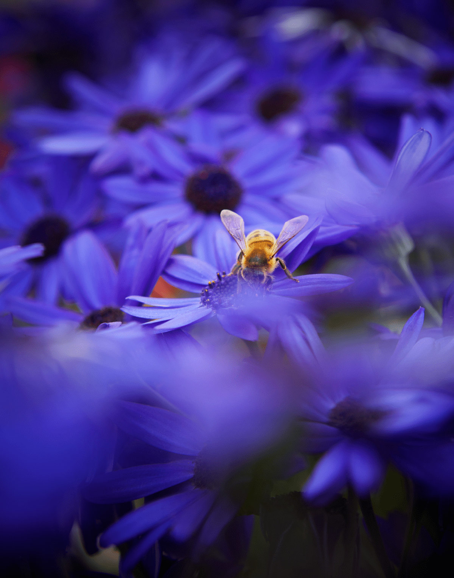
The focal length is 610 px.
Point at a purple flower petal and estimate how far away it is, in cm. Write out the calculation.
Pixel: (136, 482)
Opposite edges: (83, 494), (193, 468)
Apparent span = √((193 - 83)² + (494 - 468)²) = 113 px
Real span ≈ 1.5 cm
Depth = focal length · real span / apparent span = 610 · 1.5 / 113 = 8.1 cm
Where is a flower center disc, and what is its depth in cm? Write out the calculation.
Pixel: (213, 190)
Opposite edges: (185, 187), (241, 193)
Apparent span = √((241 - 185)² + (193 - 187)²) = 56 px
Real span ≈ 1.1 cm
Depth = focal length · real span / apparent span = 610 · 1.1 / 56 = 12.0 cm
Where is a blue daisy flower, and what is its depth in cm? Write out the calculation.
Pixel: (225, 187)
Opposite edges: (104, 189), (354, 227)
Apparent span = √((354 - 104)² + (227 - 189)²) = 253 px
Real span ≈ 4.7 cm
Depth = focal length · real span / apparent span = 610 · 4.7 / 253 = 11.3 cm
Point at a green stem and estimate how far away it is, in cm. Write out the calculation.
Pixel: (419, 290)
Opposite edges: (400, 259), (440, 325)
Apparent span = √((440 - 400)² + (325 - 259)²) = 77 px
Real span ≈ 1.2 cm
Depth = focal length · real span / apparent span = 610 · 1.2 / 77 = 9.5 cm
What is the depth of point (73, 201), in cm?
12.3
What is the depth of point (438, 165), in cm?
9.6
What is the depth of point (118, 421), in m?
0.08
